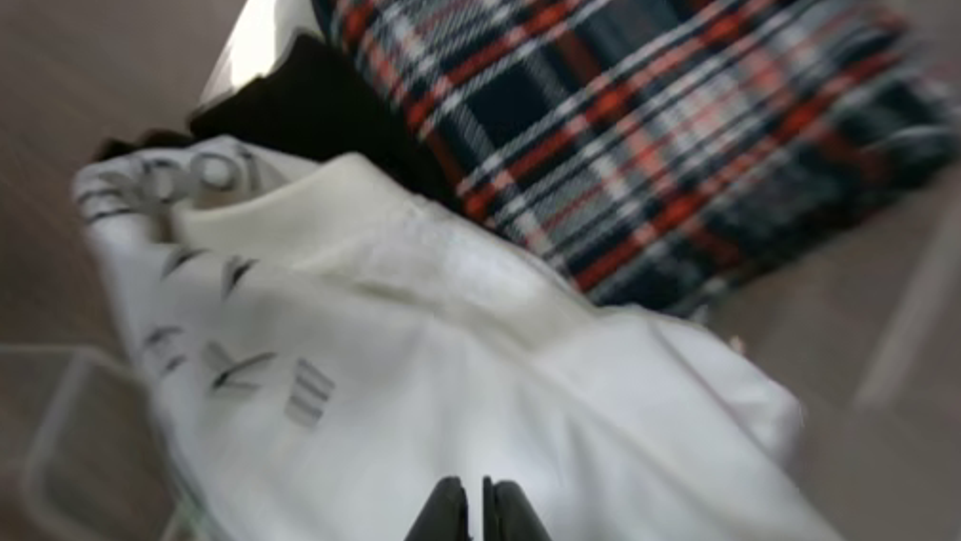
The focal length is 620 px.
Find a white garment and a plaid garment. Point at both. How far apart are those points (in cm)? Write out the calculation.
White garment: at (455, 359), depth ≈ 16.6 cm
Plaid garment: at (649, 94), depth ≈ 18.1 cm
Gap across the image ≈ 9.4 cm
Depth gap = 18.1 - 16.6 = 1.5 cm
Total distance = √(gap across the image² + depth gap²) = √(9.4² + 1.5²) = 9.5 cm
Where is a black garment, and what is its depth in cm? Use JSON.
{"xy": [333, 111], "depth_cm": 20.4}
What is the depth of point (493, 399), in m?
0.167
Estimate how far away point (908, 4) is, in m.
0.240
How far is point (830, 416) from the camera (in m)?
0.241
